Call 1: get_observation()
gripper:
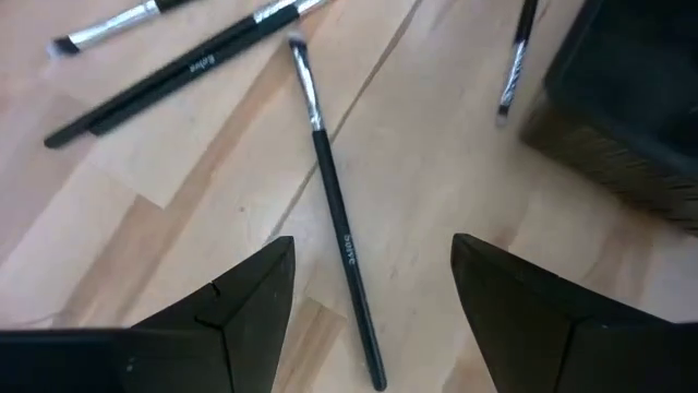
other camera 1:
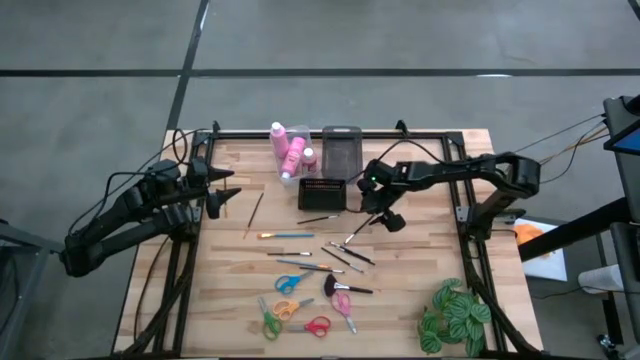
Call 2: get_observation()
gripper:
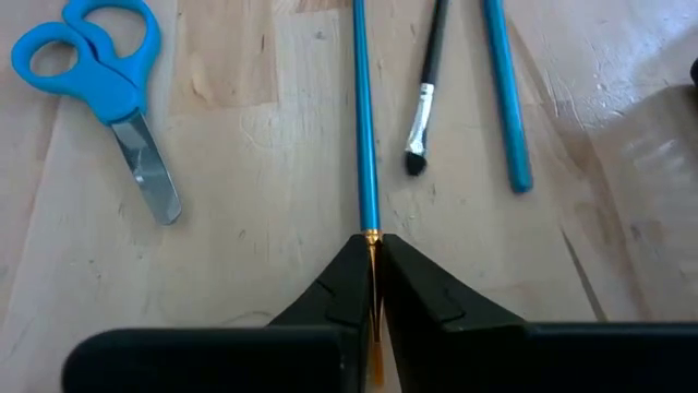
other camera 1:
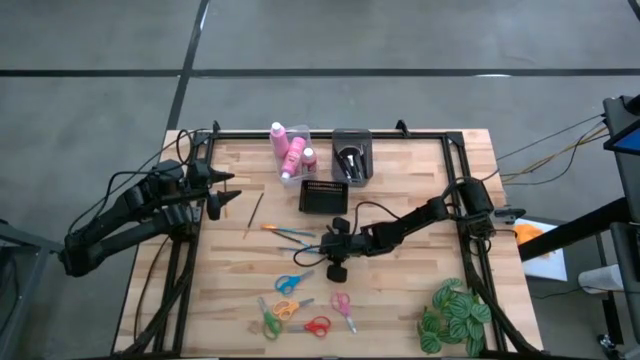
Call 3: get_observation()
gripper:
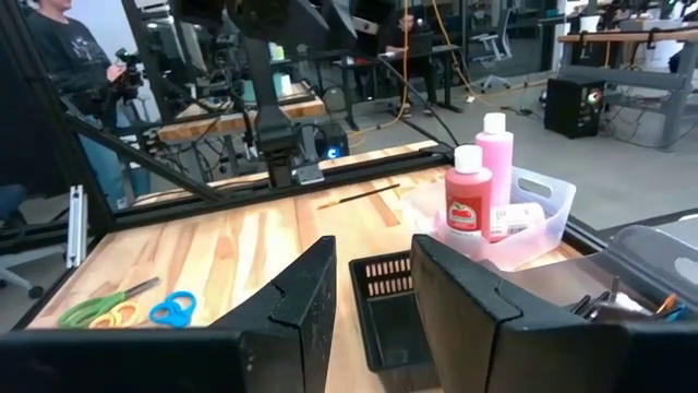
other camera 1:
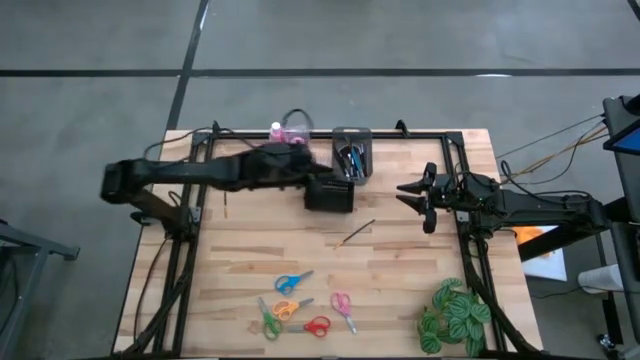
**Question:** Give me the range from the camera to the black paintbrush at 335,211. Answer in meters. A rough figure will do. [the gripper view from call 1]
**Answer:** 0.14 m

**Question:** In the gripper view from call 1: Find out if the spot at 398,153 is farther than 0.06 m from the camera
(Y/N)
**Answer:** Y

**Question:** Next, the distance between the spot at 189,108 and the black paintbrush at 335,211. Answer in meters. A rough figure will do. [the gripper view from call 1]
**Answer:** 0.08 m

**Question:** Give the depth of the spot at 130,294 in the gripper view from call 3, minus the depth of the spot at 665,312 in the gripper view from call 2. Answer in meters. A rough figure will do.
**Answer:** 0.39 m

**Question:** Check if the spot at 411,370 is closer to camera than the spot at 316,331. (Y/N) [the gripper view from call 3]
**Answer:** N

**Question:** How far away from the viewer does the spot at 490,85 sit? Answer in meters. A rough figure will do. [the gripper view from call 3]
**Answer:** 4.76 m

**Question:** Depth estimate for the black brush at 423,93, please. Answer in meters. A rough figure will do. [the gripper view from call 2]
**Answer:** 0.14 m

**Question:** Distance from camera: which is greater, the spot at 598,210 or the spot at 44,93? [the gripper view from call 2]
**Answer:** The spot at 44,93

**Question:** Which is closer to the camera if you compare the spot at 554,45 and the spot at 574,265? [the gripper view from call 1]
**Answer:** The spot at 574,265

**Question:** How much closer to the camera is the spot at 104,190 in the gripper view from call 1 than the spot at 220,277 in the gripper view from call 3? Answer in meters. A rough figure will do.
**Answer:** 0.36 m

